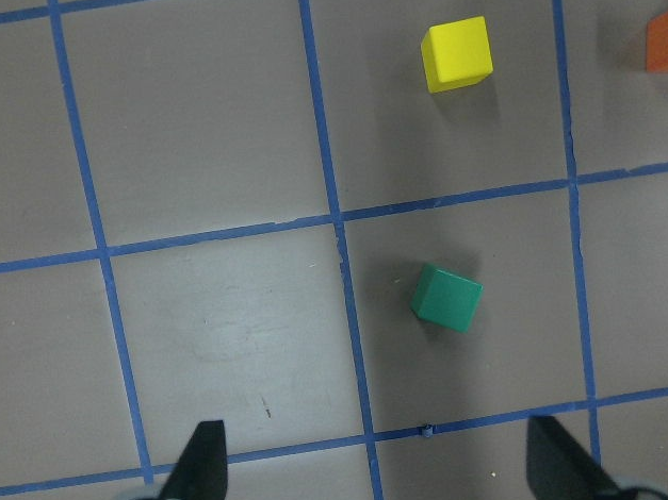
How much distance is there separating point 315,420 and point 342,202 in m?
0.231

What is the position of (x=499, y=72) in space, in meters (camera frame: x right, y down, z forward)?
(0.162, -0.174, 0.486)

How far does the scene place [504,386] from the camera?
52.2cm

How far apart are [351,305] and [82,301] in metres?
0.273

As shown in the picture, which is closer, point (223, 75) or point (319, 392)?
point (223, 75)

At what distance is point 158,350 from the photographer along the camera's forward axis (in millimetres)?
508

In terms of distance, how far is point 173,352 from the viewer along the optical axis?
20.03 inches

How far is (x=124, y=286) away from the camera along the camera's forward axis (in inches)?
19.70

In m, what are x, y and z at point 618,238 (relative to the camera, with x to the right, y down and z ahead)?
(0.292, -0.012, 0.507)

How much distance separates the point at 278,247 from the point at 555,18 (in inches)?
13.88

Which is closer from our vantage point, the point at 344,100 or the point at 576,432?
the point at 344,100

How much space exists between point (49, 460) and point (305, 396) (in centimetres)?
27.9

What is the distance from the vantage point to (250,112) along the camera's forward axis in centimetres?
48.4

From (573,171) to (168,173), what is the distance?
1.329 ft

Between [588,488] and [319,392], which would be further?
[319,392]

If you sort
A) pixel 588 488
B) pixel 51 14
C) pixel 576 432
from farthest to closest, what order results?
1. pixel 576 432
2. pixel 51 14
3. pixel 588 488

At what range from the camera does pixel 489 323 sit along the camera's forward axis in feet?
1.685

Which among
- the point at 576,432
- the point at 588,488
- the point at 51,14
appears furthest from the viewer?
the point at 576,432

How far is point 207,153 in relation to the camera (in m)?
0.488

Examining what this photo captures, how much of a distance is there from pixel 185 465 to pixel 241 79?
426mm

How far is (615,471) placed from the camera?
0.535m

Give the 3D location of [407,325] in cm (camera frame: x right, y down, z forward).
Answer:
(7.6, 7.8, 51.1)

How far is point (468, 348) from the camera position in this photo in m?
0.516
